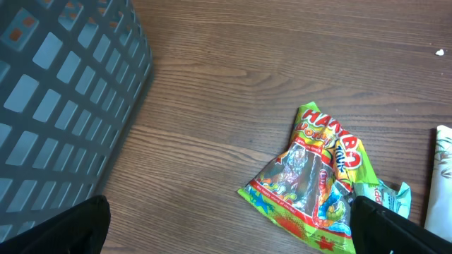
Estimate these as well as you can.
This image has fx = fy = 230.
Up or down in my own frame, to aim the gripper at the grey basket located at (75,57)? Up.
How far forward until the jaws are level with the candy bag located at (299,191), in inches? Roughly 5in.
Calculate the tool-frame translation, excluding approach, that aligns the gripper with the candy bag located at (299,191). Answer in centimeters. 8cm to the right and 11cm down.
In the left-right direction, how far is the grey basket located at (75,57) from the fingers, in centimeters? 13cm to the left.
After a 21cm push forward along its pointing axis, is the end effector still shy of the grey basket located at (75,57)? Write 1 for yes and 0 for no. 0
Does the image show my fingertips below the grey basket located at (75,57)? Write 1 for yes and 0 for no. 1.
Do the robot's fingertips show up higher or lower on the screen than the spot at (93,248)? Higher.
